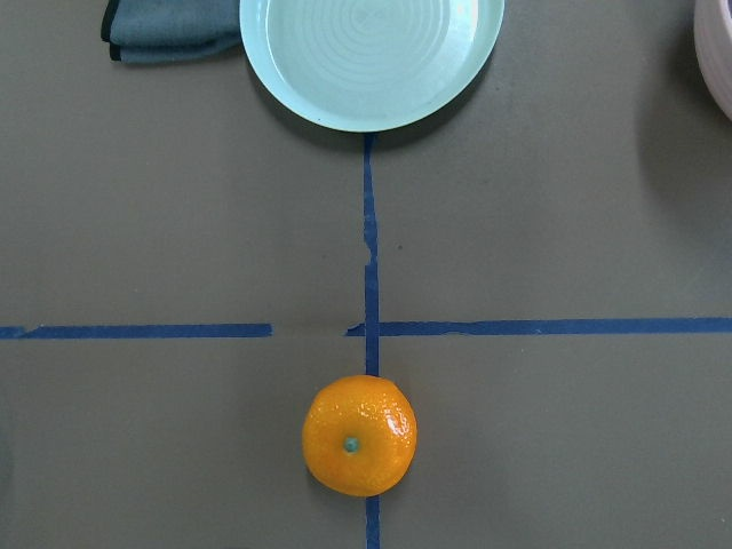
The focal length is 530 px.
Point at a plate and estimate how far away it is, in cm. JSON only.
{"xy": [357, 65], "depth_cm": 38.4}
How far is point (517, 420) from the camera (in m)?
0.357
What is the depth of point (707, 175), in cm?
35.2
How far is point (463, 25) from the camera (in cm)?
37.6
